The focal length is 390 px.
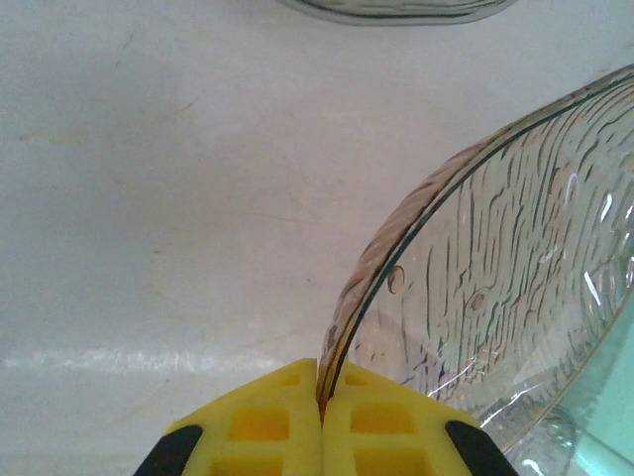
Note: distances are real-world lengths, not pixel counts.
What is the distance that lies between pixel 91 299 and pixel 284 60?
8.7 cm

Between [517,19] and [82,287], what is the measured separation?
0.173 m

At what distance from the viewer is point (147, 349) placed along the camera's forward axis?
0.390 ft

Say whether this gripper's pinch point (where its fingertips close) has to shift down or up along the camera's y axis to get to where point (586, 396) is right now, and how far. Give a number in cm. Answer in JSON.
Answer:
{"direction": "down", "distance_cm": 5.9}

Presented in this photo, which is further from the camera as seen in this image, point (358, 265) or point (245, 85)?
point (358, 265)

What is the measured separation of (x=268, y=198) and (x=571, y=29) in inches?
5.64

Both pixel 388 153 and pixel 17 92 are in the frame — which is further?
pixel 388 153

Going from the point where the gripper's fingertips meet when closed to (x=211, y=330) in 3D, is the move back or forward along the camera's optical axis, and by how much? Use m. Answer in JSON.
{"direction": "forward", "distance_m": 0.033}

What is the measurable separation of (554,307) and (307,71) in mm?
149

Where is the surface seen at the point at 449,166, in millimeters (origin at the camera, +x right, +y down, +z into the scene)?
(50, -27, 147)

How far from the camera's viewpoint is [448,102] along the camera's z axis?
0.141 m

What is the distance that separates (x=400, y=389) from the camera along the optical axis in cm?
7.5

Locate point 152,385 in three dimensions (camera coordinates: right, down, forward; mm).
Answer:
(-53, 47, 123)

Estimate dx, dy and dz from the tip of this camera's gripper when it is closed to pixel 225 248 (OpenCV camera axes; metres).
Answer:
(-0.030, -0.031, 0.027)

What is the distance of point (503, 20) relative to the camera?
0.464ft

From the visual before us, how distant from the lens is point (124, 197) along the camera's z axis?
0.341ft

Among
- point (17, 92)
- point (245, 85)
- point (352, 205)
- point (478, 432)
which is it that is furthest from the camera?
point (352, 205)

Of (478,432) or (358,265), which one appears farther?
(358,265)

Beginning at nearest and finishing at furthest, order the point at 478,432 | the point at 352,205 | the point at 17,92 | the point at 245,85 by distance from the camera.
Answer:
the point at 478,432 < the point at 17,92 < the point at 245,85 < the point at 352,205

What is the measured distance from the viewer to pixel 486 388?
6.56 inches

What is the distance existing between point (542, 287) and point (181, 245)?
0.148 m

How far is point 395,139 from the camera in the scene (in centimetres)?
13.6

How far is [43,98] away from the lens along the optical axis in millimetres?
90

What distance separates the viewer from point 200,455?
5.6 centimetres

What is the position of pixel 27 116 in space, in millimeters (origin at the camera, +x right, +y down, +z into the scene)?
(-68, -28, 90)

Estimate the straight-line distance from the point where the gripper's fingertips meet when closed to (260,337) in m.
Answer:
0.047

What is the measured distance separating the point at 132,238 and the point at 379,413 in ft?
0.261
